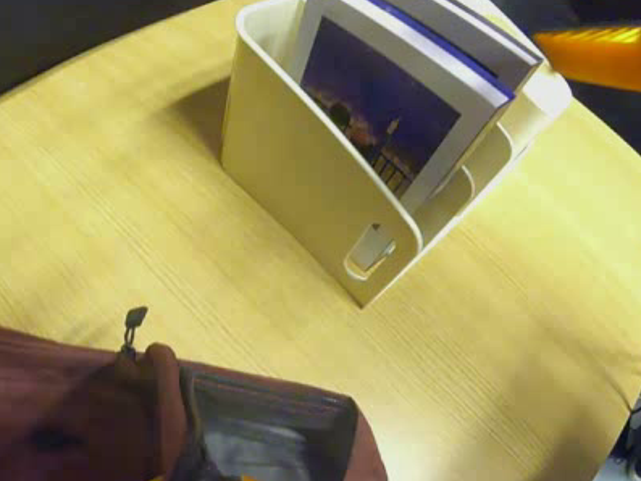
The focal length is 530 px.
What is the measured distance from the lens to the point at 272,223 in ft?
1.644

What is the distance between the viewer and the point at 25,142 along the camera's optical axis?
46.4 cm

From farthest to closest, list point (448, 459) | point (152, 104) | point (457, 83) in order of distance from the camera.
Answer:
point (152, 104) > point (448, 459) > point (457, 83)

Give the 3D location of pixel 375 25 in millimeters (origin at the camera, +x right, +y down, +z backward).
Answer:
(45, -165, -326)

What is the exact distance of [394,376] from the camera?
0.459 m

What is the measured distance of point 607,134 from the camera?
2.825ft

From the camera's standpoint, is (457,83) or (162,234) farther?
(162,234)

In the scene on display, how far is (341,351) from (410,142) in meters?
0.214

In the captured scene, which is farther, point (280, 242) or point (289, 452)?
point (280, 242)

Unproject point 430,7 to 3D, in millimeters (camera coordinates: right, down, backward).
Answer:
(100, -214, -380)

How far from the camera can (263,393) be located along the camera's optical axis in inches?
12.96

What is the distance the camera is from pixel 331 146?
0.373m

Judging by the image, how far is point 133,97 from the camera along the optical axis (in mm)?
537

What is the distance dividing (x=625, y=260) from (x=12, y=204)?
31.51 inches

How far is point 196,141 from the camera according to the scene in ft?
1.732

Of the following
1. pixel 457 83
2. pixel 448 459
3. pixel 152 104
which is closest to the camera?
pixel 457 83

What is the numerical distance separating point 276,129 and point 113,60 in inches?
11.72

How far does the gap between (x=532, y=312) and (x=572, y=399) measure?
0.124 meters

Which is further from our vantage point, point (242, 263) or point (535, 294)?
point (535, 294)

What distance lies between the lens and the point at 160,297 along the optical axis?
424mm

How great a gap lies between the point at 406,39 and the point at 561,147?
21.81 inches

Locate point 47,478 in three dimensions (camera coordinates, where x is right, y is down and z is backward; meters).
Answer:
(-0.163, 0.170, -0.257)

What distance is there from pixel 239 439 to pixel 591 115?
2.990 feet
